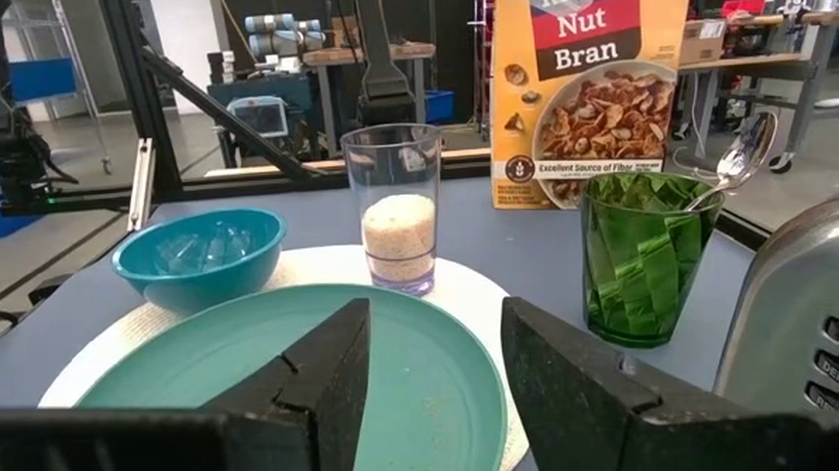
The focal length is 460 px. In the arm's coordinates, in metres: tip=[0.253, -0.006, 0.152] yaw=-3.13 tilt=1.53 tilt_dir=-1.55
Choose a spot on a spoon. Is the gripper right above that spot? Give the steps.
Spoon: at (743, 158)
Going straight down, the gripper lands: below the picture
Error right in the picture ≈ 0.213 m
Error up in the picture ≈ 0.190 m
Picture right, in the arm's axes = (cos(yaw), sin(yaw)) = (cos(-3.13), sin(-3.13)) = (-1.000, -0.012)
Picture up, in the arm's axes = (-sin(yaw), cos(yaw)) = (0.012, -1.000)
Move = error right × picture right + error up × picture up = 0.213 × (-1.000, -0.012) + 0.190 × (0.012, -1.000) = (-0.211, -0.193) m
Goal = tip + move = (0.253, -0.006) + (-0.211, -0.193) = (0.042, -0.199) m
Length of the move = √((-0.211)² + (-0.193)²) = 0.286 m
Lined up (within 0.02 m)? 0.286 ≥ 0.02, so no
